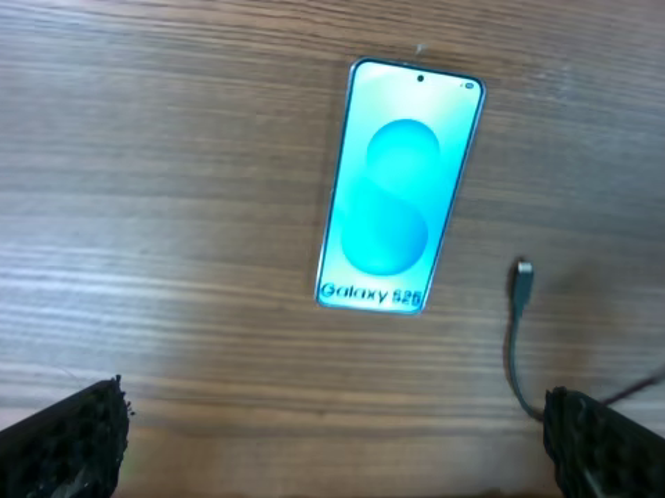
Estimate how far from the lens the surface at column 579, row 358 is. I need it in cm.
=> 32.9 centimeters.
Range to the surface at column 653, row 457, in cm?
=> 6.5 centimeters.
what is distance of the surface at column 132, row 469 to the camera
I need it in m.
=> 0.344 meters.
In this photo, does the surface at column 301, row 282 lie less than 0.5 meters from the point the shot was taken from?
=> Yes.
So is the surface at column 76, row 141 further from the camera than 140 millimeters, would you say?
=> Yes.
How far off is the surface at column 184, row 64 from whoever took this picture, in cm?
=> 22.1 centimeters.
